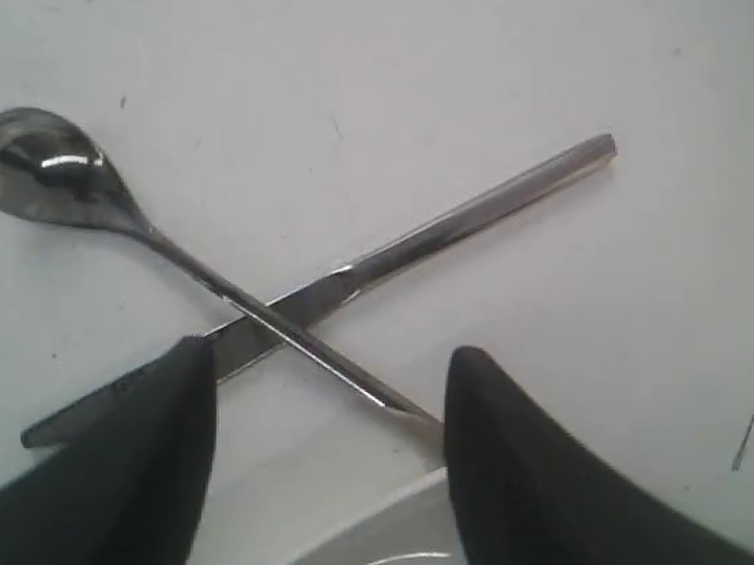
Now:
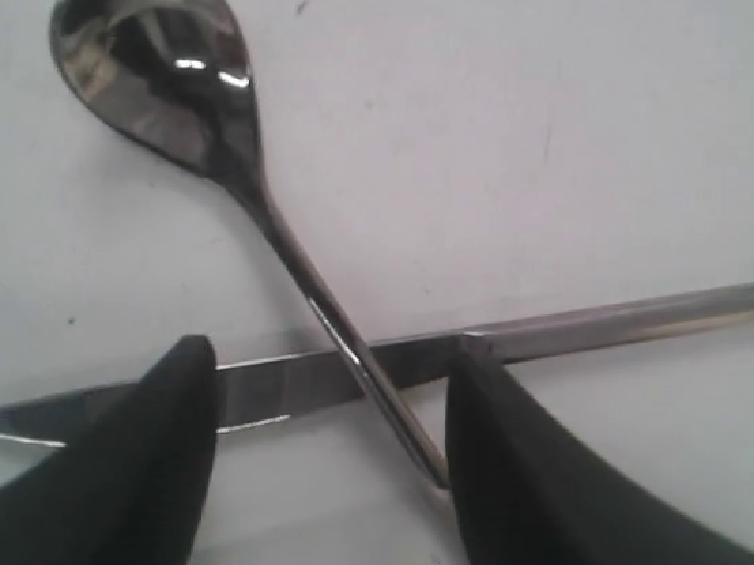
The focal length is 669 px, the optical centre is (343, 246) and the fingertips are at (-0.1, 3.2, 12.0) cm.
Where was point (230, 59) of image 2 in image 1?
[79, 150]
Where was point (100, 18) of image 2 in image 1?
out of view
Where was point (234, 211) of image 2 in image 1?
[132, 245]
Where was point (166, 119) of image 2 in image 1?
[51, 200]
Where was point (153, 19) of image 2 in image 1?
[14, 145]
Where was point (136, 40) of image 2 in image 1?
[12, 160]
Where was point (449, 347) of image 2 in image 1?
[329, 286]
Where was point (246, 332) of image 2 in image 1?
[177, 323]
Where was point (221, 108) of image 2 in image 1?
[88, 182]
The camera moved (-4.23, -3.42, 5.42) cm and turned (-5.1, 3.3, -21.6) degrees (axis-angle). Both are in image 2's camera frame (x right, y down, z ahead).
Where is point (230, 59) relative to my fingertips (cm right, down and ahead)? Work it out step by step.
Same point in image 1: (79, 150)
Lens distortion: small
Without the rotation = (79, 150) rotated by (5.1, -3.3, 21.6) degrees = (96, -16)
Disparity in x = 96 - 230 = -134 px
Pixels from centre = 96 - 343 = -247 px
Depth = (focal length * move right - pixels from centre * move ahead) / disparity = (669 * (-4.23) - (-247) * 5.42) / (-134) = (-2829.87 - (-1338.74)) / (-134) = -1491.13 / (-134) = 11.1 cm
Right of the camera = (x - centre x) * depth / focal length = (230 - 343) * 11.1 / 669 = -1.9 cm
Down from the camera = (y - centre y) * depth / focal length = (59 - 246) * 11.1 / 669 = -3.1 cm
From the fingertips = (right, down, depth) - fingertips = (-1.9, -3.1, 11.1) - (-0.1, 3.2, 12.0) = (-1.8, -6.3, -0.9) cm
Is that point where the fingertips would close? no
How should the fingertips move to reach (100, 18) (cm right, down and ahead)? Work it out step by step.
Same point in image 1: out of view, so can't triangulate
Estimated depth: about 11.1 cm
Right of the camera = (x - centre x) * depth / focal length = (100 - 343) * 11.1 / 669 = -4.0 cm
Down from the camera = (y - centre y) * depth / focal length = (18 - 246) * 11.1 / 669 = -3.8 cm
From the fingertips = (right, down, depth) - fingertips = (-4.0, -3.8, 11.1) - (-0.1, 3.2, 12.0) = (-3.9, -7.0, -0.9) cm
Is that point where the fingertips would close? no
